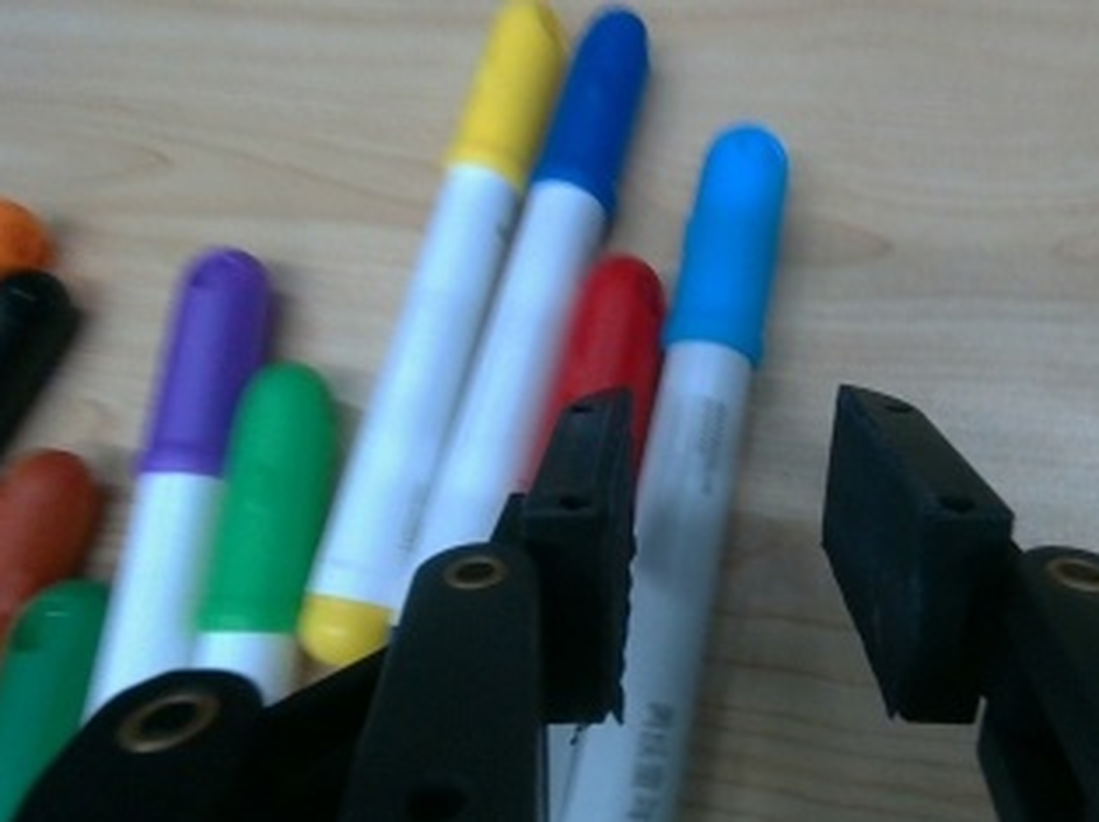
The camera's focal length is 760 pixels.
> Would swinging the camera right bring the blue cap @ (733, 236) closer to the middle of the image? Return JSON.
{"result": "yes"}
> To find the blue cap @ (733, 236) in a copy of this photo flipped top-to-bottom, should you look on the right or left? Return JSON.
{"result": "right"}
